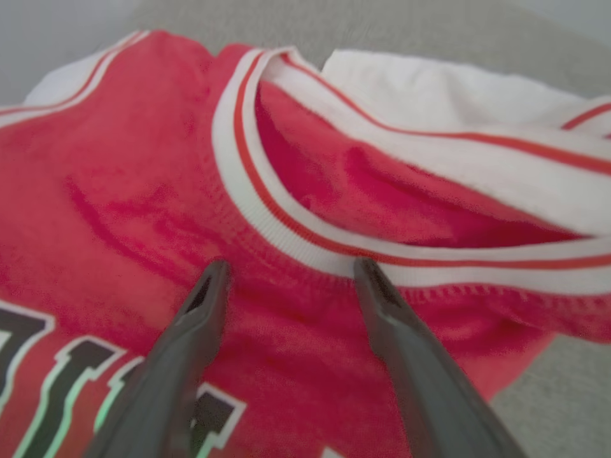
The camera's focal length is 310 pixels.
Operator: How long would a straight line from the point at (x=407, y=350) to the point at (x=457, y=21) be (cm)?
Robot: Best guess: 23.2 cm.
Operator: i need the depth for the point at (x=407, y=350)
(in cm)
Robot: 7.3 cm from the camera.
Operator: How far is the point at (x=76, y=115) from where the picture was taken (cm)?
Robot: Around 13.0 cm.
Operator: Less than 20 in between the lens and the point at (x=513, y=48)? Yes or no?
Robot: Yes.
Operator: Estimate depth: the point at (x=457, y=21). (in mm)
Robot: I'd say 208 mm.
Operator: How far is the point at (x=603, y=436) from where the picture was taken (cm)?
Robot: It's roughly 11.6 cm from the lens.
